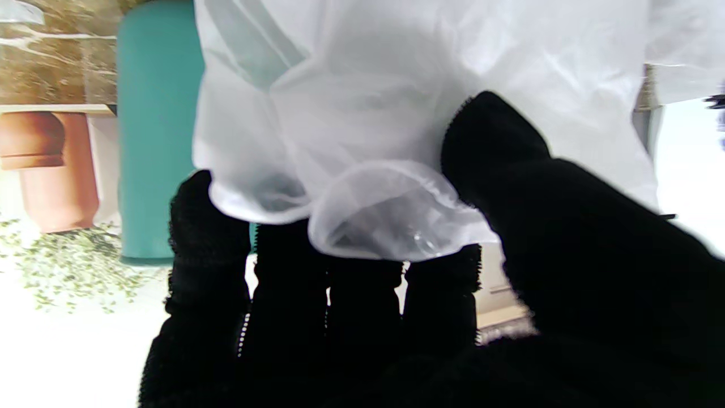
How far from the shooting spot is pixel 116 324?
1.500 ft

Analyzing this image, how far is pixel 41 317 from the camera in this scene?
42.0 cm

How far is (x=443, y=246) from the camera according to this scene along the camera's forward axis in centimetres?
10.0

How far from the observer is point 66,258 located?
425 mm

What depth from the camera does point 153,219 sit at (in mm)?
168

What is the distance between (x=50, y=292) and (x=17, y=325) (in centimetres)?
5.9

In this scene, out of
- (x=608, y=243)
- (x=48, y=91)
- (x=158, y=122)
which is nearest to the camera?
(x=608, y=243)

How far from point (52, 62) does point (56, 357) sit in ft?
1.380

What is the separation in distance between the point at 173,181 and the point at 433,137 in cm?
14.3

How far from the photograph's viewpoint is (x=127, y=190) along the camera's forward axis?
0.567 ft

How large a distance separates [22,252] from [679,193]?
147.8 cm

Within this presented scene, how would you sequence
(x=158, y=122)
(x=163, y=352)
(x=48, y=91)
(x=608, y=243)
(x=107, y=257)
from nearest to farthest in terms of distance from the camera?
(x=608, y=243) → (x=163, y=352) → (x=158, y=122) → (x=48, y=91) → (x=107, y=257)

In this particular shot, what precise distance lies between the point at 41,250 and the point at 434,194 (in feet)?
1.821

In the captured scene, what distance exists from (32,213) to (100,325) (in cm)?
18.1

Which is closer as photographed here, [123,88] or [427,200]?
[427,200]

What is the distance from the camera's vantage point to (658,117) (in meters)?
0.883

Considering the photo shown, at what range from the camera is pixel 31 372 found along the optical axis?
42.0 cm

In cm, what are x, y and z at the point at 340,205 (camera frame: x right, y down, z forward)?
(-0.4, 0.1, 9.2)

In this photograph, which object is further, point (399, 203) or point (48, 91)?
point (48, 91)

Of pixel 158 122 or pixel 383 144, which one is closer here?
pixel 383 144

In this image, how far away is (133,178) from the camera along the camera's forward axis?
0.562 feet

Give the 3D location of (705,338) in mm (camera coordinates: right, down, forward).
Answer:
(49, 19, 42)

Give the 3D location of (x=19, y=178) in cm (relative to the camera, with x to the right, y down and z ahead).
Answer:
(-43.7, -3.2, 39.8)
